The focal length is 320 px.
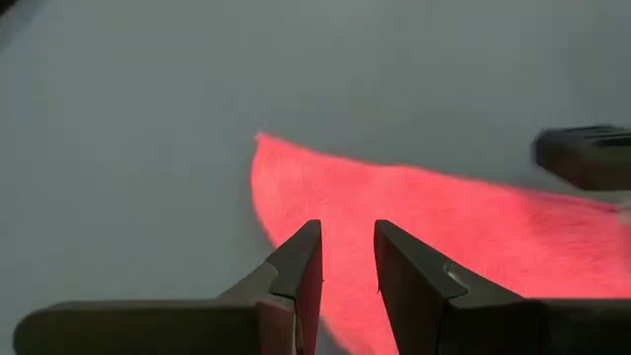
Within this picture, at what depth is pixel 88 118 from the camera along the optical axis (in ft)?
0.77

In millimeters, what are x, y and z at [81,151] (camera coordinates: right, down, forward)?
(-166, -21, 222)

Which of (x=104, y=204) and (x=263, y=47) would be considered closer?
(x=104, y=204)

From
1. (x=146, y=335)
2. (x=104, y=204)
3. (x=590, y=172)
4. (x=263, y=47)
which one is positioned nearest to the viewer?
(x=146, y=335)

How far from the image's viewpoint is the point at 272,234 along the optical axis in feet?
0.65

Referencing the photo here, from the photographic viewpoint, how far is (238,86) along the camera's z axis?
0.827 ft

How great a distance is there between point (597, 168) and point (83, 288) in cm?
27.7

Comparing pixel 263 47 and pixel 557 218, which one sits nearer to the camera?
pixel 557 218

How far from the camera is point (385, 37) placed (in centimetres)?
28.1

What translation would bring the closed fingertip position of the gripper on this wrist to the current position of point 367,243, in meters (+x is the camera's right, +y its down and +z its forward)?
(0.020, 0.019, 0.087)

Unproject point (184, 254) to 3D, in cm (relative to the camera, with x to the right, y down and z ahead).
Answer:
(-8.0, 4.4, 19.0)

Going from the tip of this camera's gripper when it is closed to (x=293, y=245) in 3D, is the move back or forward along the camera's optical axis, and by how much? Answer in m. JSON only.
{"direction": "back", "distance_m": 0.025}

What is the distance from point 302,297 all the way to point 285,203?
0.14 metres

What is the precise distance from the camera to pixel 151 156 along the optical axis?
0.725ft

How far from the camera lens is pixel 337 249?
0.636 feet

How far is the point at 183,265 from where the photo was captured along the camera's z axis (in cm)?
18.7

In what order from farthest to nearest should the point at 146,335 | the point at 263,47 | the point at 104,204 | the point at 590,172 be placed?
the point at 263,47
the point at 104,204
the point at 590,172
the point at 146,335

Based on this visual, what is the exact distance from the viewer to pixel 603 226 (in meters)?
0.20

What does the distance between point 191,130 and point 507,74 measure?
0.26 meters

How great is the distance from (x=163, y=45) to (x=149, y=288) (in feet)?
0.67

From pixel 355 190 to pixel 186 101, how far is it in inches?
5.77

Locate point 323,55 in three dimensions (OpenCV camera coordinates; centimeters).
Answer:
(0.5, -10.6, 26.9)

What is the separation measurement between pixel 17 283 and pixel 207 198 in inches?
4.47

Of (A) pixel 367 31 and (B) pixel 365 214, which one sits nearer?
(B) pixel 365 214

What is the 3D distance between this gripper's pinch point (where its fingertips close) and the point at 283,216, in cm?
9.9

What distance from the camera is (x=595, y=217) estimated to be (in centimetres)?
20.4

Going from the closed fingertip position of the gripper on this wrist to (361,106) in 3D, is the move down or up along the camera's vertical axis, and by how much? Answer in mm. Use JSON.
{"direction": "up", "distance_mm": 76}
